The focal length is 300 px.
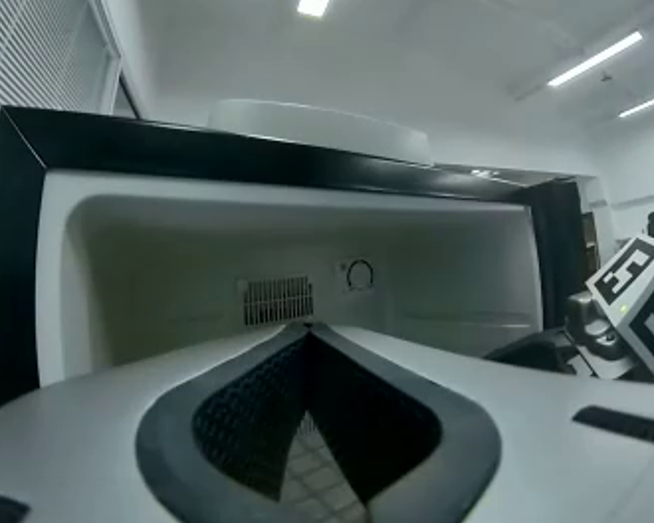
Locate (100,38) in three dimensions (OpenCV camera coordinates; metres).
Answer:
(-1.155, -1.051, 0.975)

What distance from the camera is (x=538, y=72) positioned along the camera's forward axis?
2989 mm

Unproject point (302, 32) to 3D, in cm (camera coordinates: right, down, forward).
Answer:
(-21.8, -221.1, 234.3)

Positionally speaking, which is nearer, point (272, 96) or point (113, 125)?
point (113, 125)

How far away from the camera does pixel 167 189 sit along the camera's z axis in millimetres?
98

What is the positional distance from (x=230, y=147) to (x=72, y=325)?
90 mm

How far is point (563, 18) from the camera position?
203.4cm

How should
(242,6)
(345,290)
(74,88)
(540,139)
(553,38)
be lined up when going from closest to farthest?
(345,290) → (74,88) → (242,6) → (553,38) → (540,139)

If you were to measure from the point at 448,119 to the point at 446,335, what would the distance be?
367.8 cm

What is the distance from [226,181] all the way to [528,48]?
418.2cm

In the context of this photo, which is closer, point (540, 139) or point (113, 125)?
point (113, 125)

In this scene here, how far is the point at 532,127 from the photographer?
3842mm

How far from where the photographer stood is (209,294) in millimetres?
307

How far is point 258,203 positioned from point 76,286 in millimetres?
78

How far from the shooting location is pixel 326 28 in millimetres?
2322

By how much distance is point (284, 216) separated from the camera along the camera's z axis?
0.138 metres

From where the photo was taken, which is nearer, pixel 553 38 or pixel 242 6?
pixel 242 6

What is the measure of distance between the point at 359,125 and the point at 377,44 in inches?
128.04

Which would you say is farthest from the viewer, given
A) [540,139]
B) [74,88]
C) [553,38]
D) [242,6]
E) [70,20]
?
[540,139]

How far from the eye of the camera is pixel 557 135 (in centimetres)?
404.5

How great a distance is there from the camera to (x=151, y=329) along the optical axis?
27.4cm

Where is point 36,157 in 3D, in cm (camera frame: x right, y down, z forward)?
(-9.5, -2.8, 6.9)

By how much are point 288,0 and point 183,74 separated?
3.985 ft
